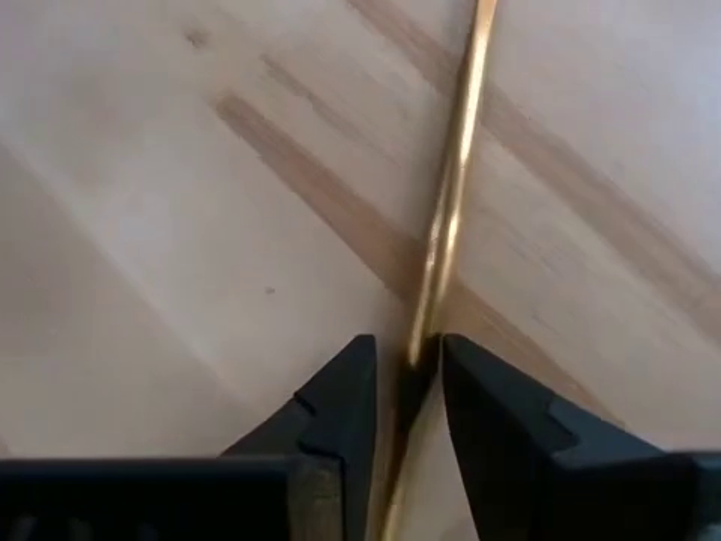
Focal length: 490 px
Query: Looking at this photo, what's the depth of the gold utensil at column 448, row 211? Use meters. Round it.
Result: 0.12 meters
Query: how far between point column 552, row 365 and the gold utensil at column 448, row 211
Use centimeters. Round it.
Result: 4 centimeters
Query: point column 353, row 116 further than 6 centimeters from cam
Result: yes
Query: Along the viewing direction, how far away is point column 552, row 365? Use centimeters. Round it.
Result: 11 centimeters
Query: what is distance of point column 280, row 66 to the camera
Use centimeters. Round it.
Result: 13 centimeters
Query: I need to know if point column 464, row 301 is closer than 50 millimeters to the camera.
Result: no
